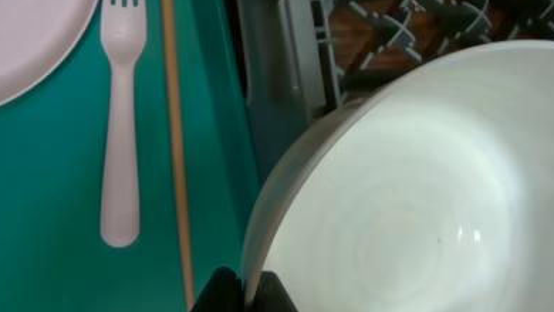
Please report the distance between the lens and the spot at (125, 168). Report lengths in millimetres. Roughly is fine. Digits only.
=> 256
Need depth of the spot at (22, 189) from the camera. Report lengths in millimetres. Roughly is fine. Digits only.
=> 250
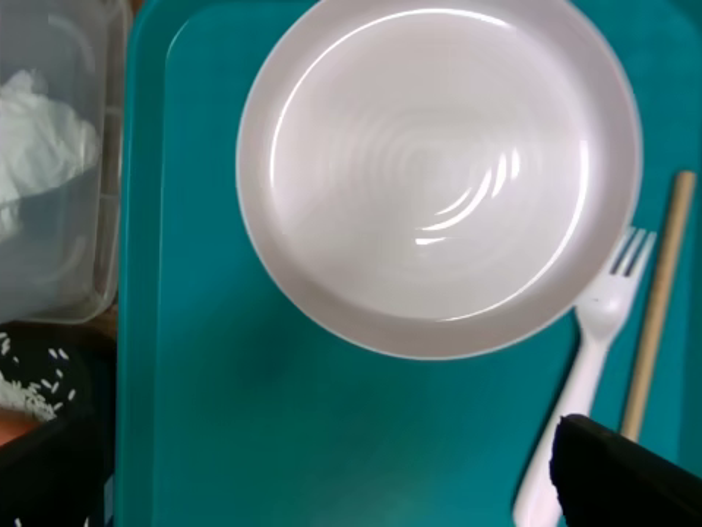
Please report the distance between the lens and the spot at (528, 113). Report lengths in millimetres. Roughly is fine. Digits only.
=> 238
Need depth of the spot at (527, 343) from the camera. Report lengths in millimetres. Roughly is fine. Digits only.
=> 244
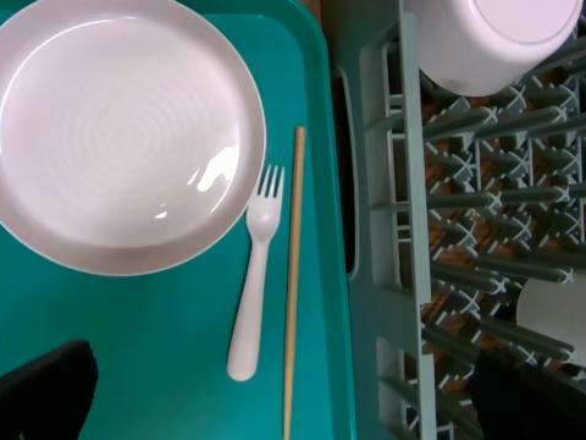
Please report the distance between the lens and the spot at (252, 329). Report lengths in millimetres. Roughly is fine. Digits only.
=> 290
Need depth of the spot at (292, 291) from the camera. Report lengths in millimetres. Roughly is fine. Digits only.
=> 303
